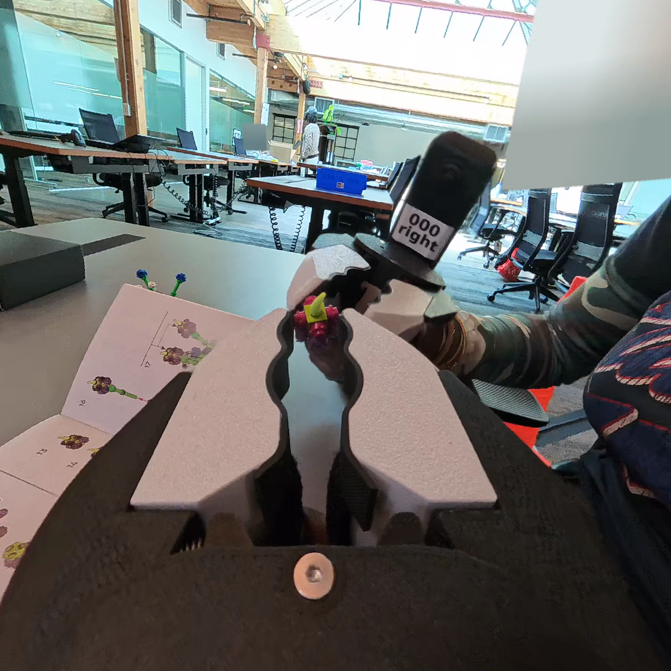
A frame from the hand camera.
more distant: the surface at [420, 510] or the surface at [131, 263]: The surface at [131, 263]
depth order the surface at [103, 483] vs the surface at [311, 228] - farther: The surface at [311, 228]
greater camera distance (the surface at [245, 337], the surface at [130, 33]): The surface at [130, 33]
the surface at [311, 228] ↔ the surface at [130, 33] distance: 3.650 metres
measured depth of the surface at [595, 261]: 2.145 metres
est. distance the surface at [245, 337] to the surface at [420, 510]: 0.069 metres
